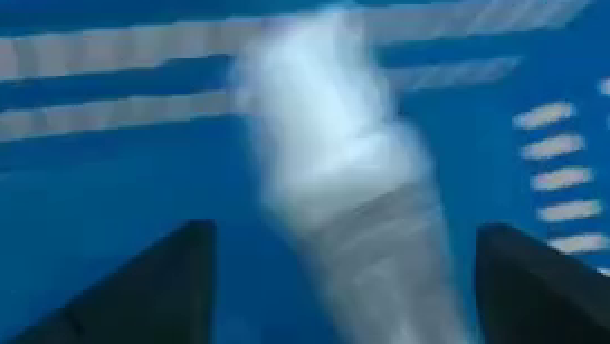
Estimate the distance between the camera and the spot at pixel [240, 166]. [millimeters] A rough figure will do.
145 mm.

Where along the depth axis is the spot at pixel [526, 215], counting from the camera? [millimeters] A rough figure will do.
163 mm.

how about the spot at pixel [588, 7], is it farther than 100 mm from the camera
Yes.

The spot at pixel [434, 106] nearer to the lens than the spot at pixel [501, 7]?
No.

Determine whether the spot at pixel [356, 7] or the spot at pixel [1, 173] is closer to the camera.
The spot at pixel [356, 7].

